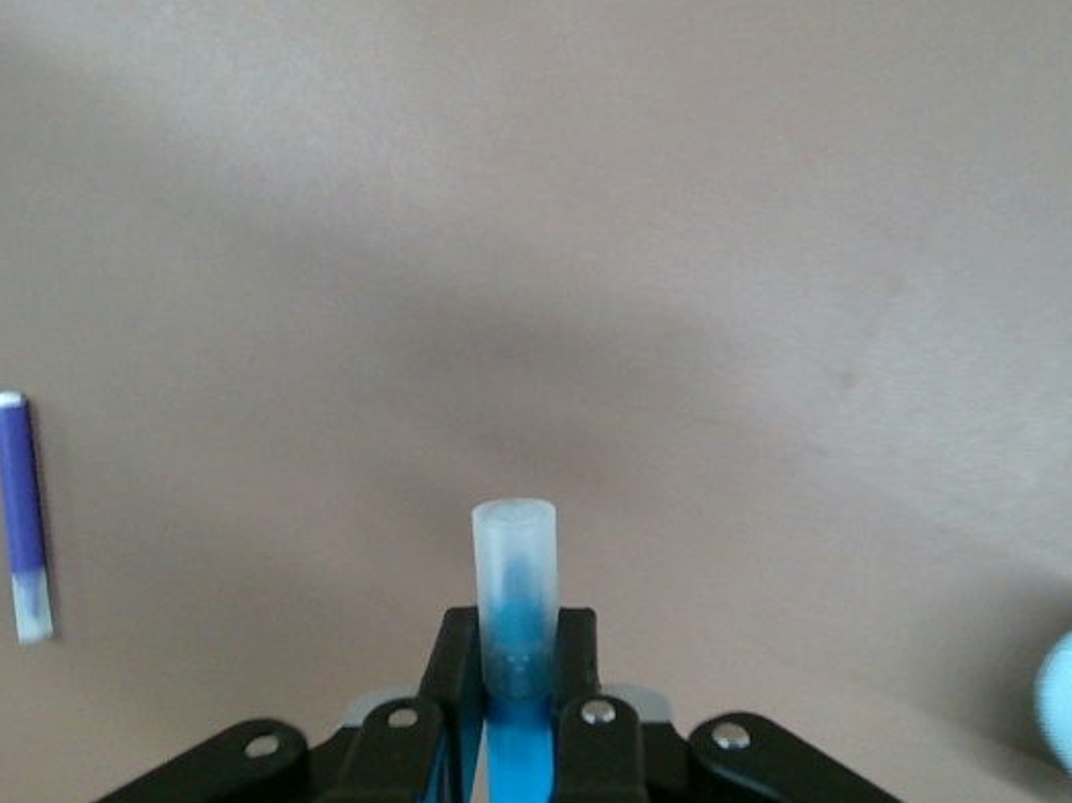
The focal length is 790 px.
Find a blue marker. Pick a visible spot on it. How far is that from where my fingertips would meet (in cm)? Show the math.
Where the fingertips would meet: at (519, 651), depth ≈ 16.4 cm
Blue marker: at (11, 422), depth ≈ 41.9 cm
Forward = object depth - fingertip depth = 41.9 - 16.4 = 25.5 cm
Right of the fingertips ≈ -29.0 cm
Down from the fingertips ≈ -2.8 cm
Total distance = sqrt(forward^2 + right^2 + down^2) = sqrt(25.5^2 + (-29.0)^2 + (-2.8)^2) = 38.7 cm
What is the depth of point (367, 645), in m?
0.397
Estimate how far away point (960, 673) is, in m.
0.346
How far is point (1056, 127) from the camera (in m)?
0.333
